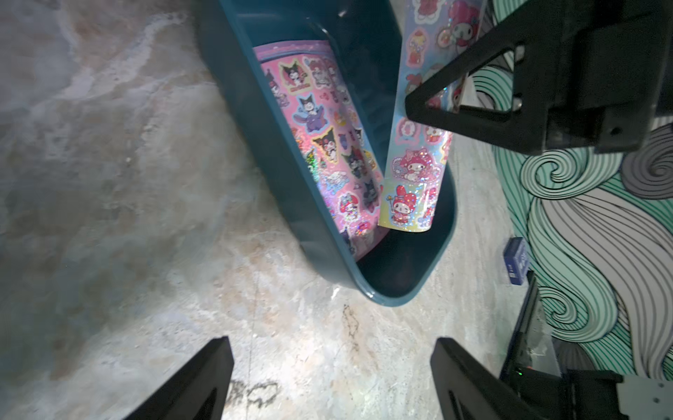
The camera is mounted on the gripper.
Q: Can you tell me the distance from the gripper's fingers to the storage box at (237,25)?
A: Straight-line range from the fingertips to the storage box at (237,25): 14.3 centimeters.
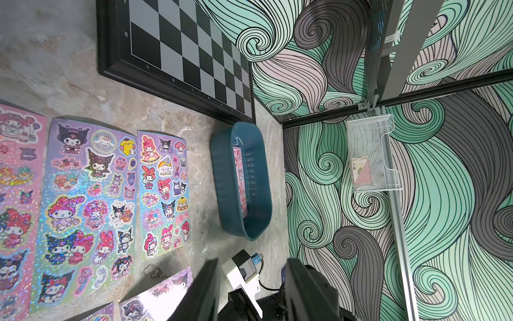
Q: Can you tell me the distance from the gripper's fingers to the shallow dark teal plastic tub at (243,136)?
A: Straight-line range from the fingertips to the shallow dark teal plastic tub at (243,136): 40.3 centimeters.
